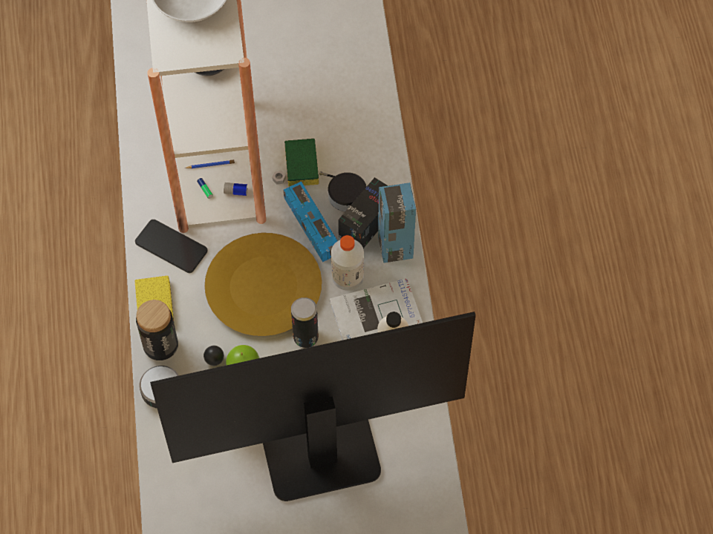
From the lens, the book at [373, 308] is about 3.40 m away.
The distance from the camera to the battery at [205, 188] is 3.53 m.
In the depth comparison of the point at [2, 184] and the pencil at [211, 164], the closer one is the pencil at [211, 164].
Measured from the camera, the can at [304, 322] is 3.27 m away.
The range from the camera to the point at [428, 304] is 3.42 m.
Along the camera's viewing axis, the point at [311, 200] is 3.51 m out.
